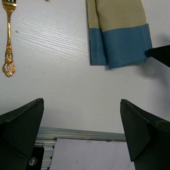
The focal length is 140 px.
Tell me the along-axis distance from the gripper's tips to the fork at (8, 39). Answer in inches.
7.3 in.
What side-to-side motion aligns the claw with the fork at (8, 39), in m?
0.164 m to the left.
